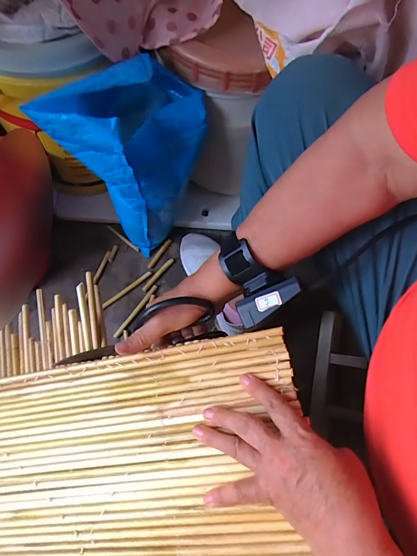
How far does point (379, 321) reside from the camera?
1.198 feet

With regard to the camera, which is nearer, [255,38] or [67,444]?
[67,444]

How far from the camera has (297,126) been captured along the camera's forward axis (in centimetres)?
36.1

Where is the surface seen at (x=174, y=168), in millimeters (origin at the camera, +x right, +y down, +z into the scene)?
(-53, -170, 542)

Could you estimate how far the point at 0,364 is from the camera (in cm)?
44.7

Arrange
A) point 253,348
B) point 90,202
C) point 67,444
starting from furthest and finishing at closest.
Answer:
point 90,202 → point 67,444 → point 253,348

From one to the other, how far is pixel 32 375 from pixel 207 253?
41.5 cm

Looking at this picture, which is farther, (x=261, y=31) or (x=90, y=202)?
(x=90, y=202)

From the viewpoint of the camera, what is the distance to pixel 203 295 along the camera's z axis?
0.36 metres

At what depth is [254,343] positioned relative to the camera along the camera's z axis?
13.83 inches

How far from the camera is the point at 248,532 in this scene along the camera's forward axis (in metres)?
0.31

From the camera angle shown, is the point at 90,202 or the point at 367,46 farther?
the point at 90,202

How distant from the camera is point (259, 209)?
33.0 cm

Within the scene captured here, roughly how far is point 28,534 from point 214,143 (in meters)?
0.58

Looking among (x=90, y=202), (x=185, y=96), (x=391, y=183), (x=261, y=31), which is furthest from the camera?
(x=90, y=202)

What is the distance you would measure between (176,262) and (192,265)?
0.05 meters

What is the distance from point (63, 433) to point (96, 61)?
0.47 meters

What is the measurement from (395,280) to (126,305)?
54.4 cm

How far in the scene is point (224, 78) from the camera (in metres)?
0.47

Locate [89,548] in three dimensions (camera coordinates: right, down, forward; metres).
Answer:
(-0.120, 0.272, 0.351)

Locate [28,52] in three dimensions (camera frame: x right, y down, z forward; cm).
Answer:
(-22.7, -28.6, 44.2)

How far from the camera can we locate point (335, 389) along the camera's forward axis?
2.159ft

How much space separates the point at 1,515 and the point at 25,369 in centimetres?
15.9
